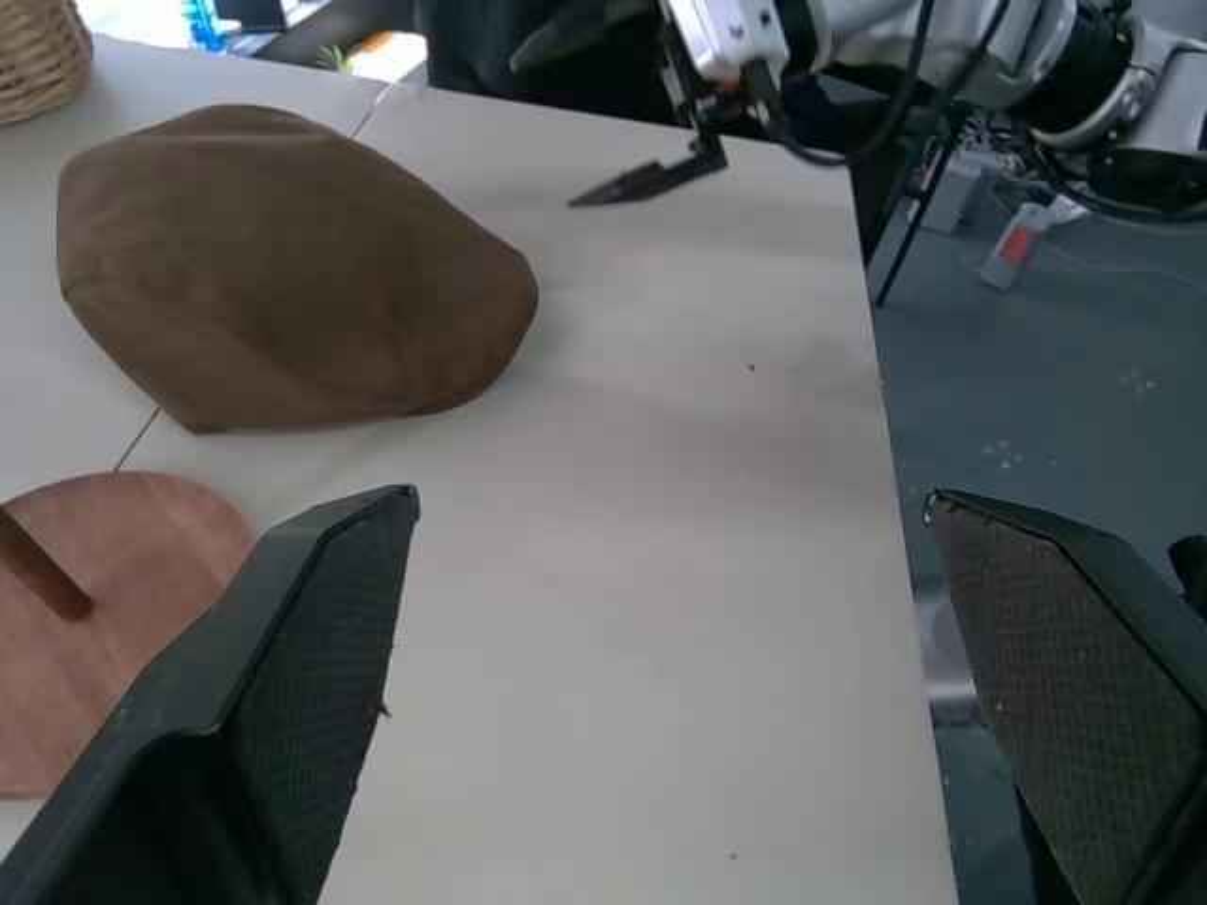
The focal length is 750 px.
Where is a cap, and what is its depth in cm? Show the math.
Position in the image: (283, 283)
Endpoints: (59, 277), (519, 253)
Span in pixels = √((519 − 59)² + (277 − 253)²) = 461 px
Actual span ≈ 22.2 cm
Depth = focal length × actual span ÷ span in pixels = 750 × 22.2 ÷ 461 = 36.1 cm
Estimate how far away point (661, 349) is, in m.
0.435
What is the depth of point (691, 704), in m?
0.293
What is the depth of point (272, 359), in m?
0.345
